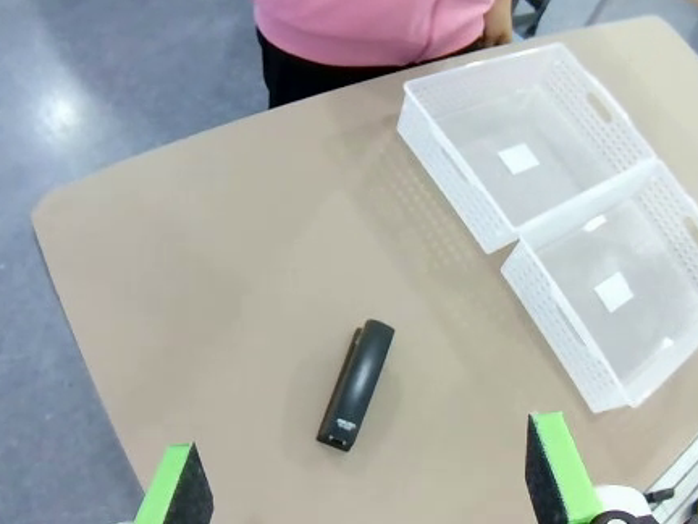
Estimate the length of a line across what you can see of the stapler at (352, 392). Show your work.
Physical span ≈ 12.0 cm
Opposite edges: (332, 447), (378, 321)
Span in pixels = √((378 − 332)² + (447 − 321)²) = 134 px
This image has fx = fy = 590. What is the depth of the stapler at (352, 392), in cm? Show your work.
Distance = focal length × physical span / span in pixels = 590 × 12.0 / 134 = 52.8 cm
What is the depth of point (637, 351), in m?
0.63
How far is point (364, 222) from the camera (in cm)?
63.4
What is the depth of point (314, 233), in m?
0.62
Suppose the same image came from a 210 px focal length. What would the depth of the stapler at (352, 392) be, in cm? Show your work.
Distance = focal length × physical span / span in pixels = 210 × 12.0 / 134 = 18.8 cm
